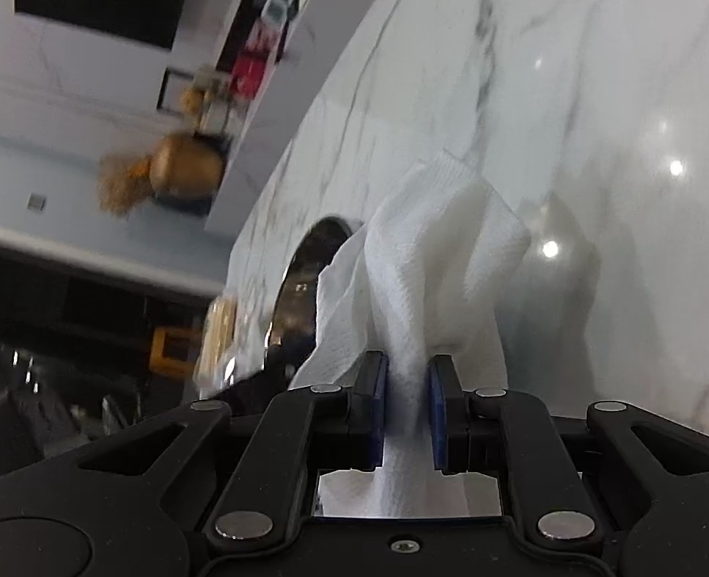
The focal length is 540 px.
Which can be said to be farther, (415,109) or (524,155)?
(415,109)

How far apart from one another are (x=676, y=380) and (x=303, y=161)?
53.3 centimetres

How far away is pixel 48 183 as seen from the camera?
8.615 ft

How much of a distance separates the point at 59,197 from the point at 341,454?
3.053 meters

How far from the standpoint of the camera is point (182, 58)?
2.071 metres

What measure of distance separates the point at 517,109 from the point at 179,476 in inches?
9.07

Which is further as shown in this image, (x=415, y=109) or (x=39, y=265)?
(x=39, y=265)

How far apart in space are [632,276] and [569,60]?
0.107m

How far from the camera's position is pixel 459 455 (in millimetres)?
94

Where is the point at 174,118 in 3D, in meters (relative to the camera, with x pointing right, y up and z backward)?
(-0.870, 0.784, -2.426)

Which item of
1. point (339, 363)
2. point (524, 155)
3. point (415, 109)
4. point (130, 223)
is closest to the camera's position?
point (339, 363)

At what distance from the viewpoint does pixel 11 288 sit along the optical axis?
2.712m

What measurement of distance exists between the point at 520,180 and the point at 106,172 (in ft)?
9.330

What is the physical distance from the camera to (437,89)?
0.330m

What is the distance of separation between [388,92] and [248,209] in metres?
2.326

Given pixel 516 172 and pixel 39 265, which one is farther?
pixel 39 265

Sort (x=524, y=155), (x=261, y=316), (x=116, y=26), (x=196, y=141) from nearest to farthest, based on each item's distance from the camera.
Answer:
(x=524, y=155) < (x=261, y=316) < (x=116, y=26) < (x=196, y=141)

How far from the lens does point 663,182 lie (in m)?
0.157

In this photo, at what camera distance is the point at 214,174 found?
2574mm

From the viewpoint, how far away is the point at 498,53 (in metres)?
0.267

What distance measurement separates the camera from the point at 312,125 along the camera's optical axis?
61.8cm

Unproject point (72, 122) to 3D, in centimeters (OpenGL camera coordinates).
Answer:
(-143.2, 79.0, -240.9)

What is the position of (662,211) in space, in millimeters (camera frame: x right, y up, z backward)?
(99, 23, -156)
